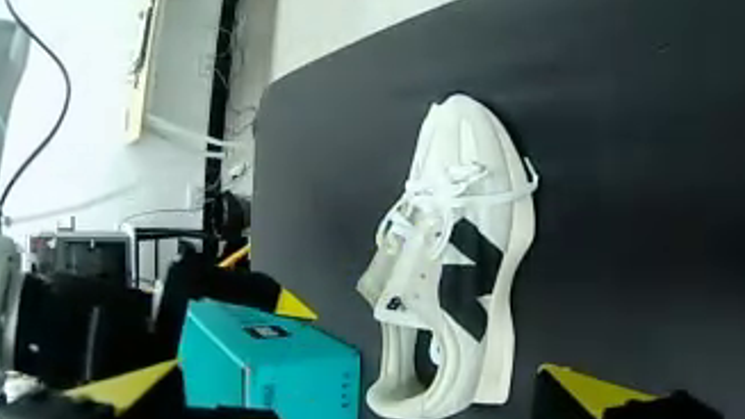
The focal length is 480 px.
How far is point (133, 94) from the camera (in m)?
2.854
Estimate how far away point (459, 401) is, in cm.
38.0
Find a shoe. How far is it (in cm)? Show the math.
Location: (445, 263)
Edge pixels: (373, 248), (515, 271)
Span in pixels = √((515 - 373)² + (271 - 248)²) = 144 px
Real span ≈ 12.2 cm
Distance from the camera = focal length × real span / span in pixels = 480 × 12.2 / 144 = 40.7 cm
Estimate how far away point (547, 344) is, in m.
0.369
